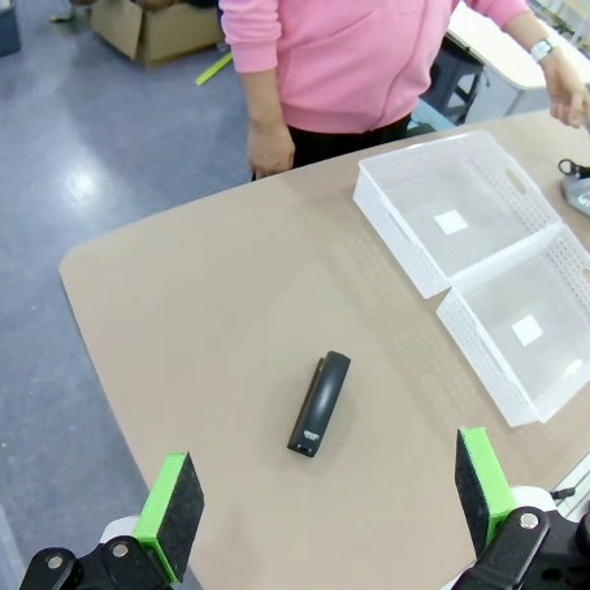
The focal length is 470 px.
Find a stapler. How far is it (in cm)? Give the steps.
Pixel: (317, 404)
Edges: (300, 454), (337, 353)
Span in pixels = √((337 - 300)² + (454 - 353)²) = 108 px
Actual span ≈ 12.0 cm
Distance from the camera = focal length · actual span / span in pixels = 470 · 12.0 / 108 = 52.2 cm
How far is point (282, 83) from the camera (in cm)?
76.0
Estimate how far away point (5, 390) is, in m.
1.320
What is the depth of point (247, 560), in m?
0.463
